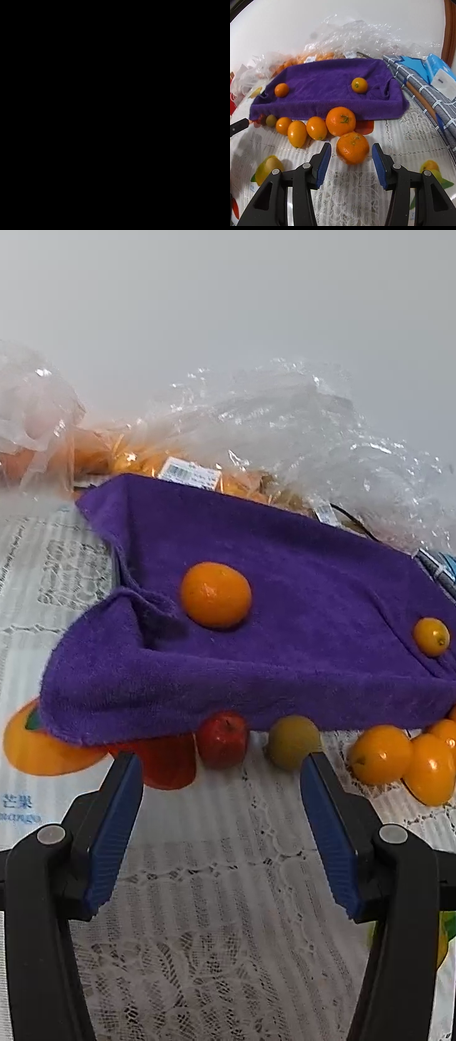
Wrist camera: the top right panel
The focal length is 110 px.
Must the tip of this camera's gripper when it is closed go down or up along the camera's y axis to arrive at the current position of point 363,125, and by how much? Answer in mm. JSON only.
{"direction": "up", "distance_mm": 23}

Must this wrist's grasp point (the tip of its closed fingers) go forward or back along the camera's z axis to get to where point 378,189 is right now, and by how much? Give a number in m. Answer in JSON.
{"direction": "back", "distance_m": 0.027}

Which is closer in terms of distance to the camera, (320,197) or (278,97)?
(320,197)

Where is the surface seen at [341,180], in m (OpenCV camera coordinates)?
(-0.003, 0.084, 0.114)

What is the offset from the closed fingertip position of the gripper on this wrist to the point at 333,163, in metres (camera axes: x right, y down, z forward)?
(-0.026, 0.025, 0.005)

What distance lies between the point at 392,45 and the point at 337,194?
47.6 cm

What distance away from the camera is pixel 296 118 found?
185 millimetres

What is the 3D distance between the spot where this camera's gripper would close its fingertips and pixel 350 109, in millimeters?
58

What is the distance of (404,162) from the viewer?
4.59 inches

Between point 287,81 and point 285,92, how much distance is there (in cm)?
8.7

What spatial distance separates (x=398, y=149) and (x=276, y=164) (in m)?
0.175

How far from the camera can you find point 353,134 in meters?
0.128

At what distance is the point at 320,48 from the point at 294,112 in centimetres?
33.6

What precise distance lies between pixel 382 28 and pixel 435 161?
476 mm

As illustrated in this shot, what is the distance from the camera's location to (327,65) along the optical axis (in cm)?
31.2

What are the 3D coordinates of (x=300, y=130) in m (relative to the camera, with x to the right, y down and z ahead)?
(-0.062, 0.025, 0.146)

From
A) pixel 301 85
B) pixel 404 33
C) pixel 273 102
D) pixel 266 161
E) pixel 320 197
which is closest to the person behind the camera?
pixel 320 197

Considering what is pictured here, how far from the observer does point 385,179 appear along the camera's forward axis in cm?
6.3

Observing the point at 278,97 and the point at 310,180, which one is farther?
the point at 278,97

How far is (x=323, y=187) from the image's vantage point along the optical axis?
10.8 centimetres

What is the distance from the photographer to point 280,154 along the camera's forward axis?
0.145m

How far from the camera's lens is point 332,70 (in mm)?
312

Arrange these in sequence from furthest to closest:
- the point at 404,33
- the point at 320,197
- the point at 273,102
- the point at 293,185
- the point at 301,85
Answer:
the point at 404,33, the point at 301,85, the point at 273,102, the point at 320,197, the point at 293,185

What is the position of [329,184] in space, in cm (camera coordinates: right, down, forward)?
(-1.8, 8.9, 11.1)

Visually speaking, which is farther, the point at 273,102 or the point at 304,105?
the point at 273,102

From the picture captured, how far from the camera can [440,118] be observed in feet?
0.406

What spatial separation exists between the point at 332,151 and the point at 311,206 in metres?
0.102
